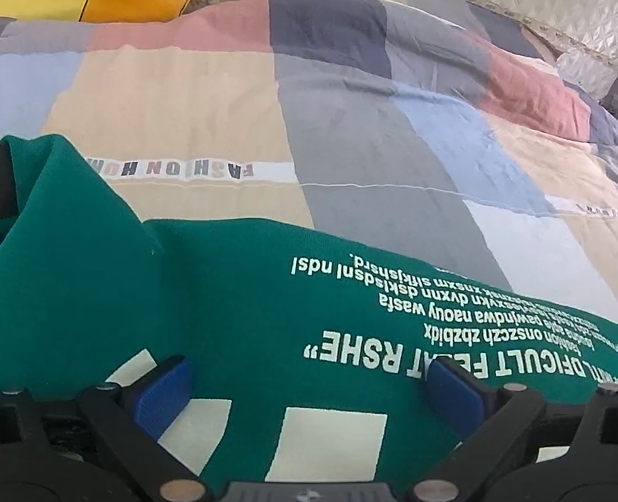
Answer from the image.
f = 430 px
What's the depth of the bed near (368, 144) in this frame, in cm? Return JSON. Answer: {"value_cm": 42.5}
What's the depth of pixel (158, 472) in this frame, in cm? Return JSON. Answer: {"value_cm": 6.3}
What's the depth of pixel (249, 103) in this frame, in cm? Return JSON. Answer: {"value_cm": 42.8}
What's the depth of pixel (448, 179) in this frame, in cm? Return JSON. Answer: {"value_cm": 42.0}
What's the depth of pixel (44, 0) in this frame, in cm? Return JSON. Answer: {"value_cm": 50.3}
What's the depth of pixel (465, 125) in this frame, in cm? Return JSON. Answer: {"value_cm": 54.8}
